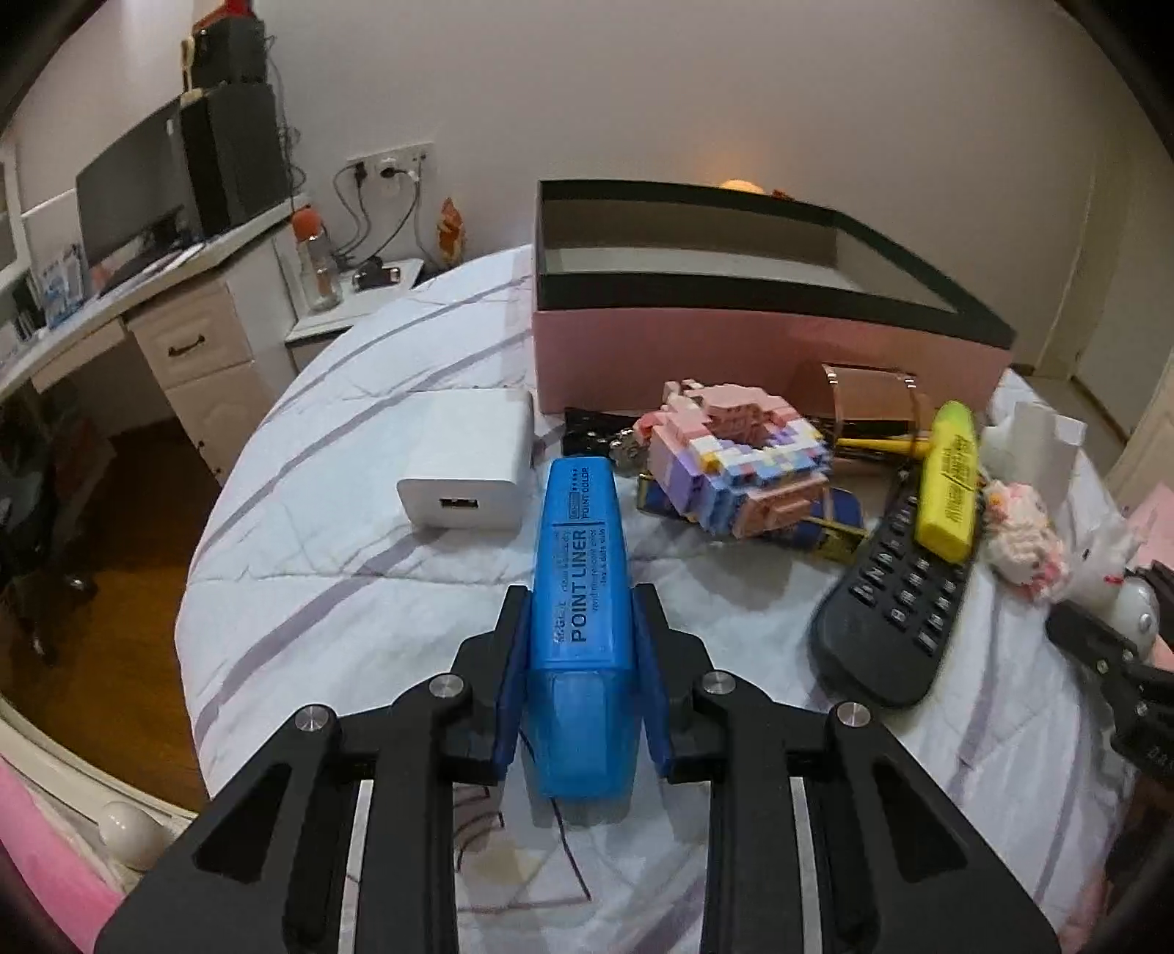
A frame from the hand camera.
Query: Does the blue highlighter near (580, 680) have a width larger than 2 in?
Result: no
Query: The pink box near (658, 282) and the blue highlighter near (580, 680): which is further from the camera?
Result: The pink box is deeper.
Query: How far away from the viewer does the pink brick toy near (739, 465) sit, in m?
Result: 0.113 m, roughly.
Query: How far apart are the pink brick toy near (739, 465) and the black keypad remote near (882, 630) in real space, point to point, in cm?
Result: roughly 6.4 cm
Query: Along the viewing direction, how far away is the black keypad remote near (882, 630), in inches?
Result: Roughly 4.0 in.
